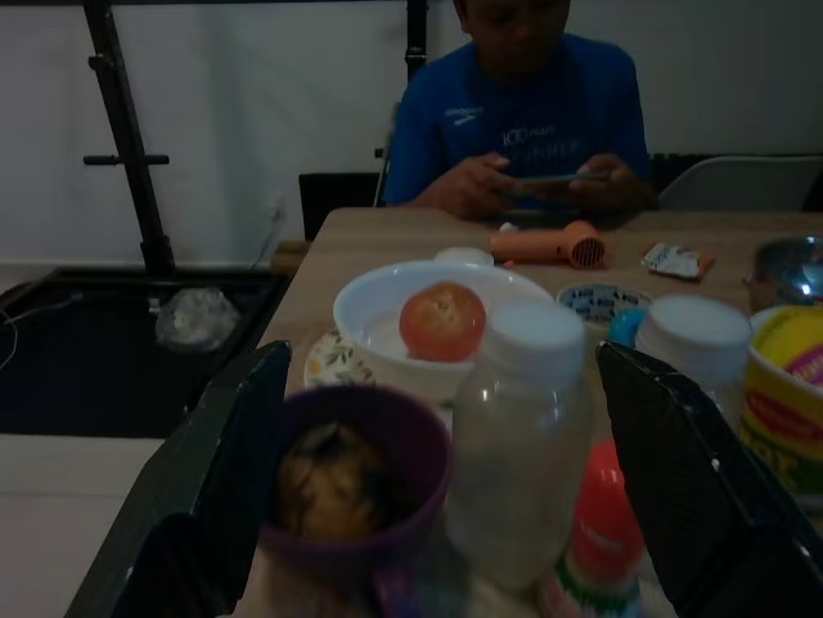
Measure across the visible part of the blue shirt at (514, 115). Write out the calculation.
Real span ≈ 42.4 cm
Edges: (394, 127), (639, 103)
Span in pixels = √((639 - 394)² + (127 - 103)²) = 246 px
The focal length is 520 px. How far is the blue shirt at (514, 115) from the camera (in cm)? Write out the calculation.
Distance = focal length · real span / span in pixels = 520 · 42.4 / 246 = 89.6 cm
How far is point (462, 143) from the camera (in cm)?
88.8
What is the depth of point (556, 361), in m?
0.192
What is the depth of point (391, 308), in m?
0.419
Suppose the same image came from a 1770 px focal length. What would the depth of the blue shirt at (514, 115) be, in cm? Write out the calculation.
Distance = focal length · real span / span in pixels = 1770 · 42.4 / 246 = 305.1 cm
